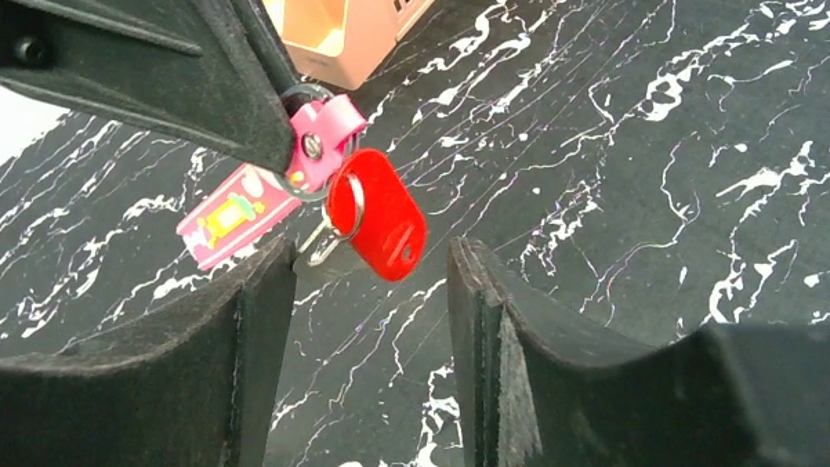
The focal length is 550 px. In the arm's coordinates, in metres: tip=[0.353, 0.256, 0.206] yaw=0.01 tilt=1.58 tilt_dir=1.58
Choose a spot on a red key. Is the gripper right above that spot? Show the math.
Red key: pixel (379, 213)
Spot straight below the gripper: (370, 245)
Offset right in the picture ≈ 0.006 m
Offset up in the picture ≈ 0.002 m
Picture right, in the arm's axes = (cos(yaw), sin(yaw)) = (cos(0.01), sin(0.01)) = (1.000, 0.010)
Picture up, in the arm's axes = (-sin(yaw), cos(yaw)) = (-0.010, 1.000)
Move = offset right × picture right + offset up × picture up = 0.006 × (1.000, 0.010) + 0.002 × (-0.010, 1.000) = (0.006, 0.002) m
New position = tip + move = (0.353, 0.256) + (0.006, 0.002) = (0.359, 0.258) m
Distance to move = √(0.006² + 0.002²) = 0.006 m
Lined up (within 0.02 m)? 0.006 < 0.02, so yes
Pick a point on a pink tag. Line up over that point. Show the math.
Pink tag: pixel (240, 218)
Spot straight below the gripper: (370, 245)
Offset right in the picture ≈ -0.040 m
Offset up in the picture ≈ 0.014 m
Picture right, in the arm's axes = (cos(yaw), sin(yaw)) = (cos(0.01), sin(0.01)) = (1.000, 0.010)
Picture up, in the arm's axes = (-sin(yaw), cos(yaw)) = (-0.010, 1.000)
Move = offset right × picture right + offset up × picture up = -0.040 × (1.000, 0.010) + 0.014 × (-0.010, 1.000) = (-0.040, 0.014) m
New position = tip + move = (0.353, 0.256) + (-0.040, 0.014) = (0.313, 0.270) m
Distance to move = √((-0.040)² + 0.014²) = 0.042 m
Lined up already (within 0.02 m)? 0.042 ≥ 0.02, so no
